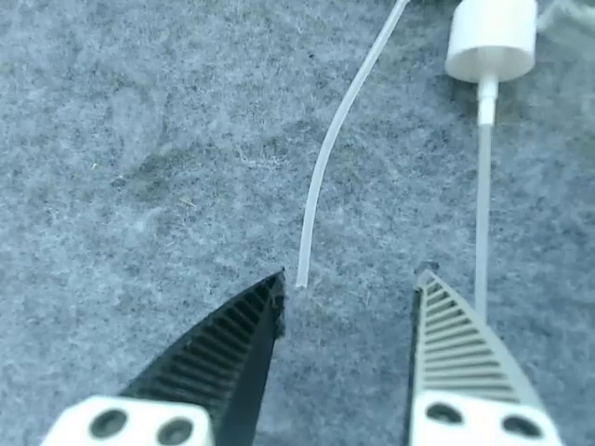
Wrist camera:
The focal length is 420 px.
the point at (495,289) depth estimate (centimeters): 14.7
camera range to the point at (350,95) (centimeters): 15.7
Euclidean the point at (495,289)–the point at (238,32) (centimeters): 13.7
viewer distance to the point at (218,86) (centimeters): 16.3
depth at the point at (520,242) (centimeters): 14.8
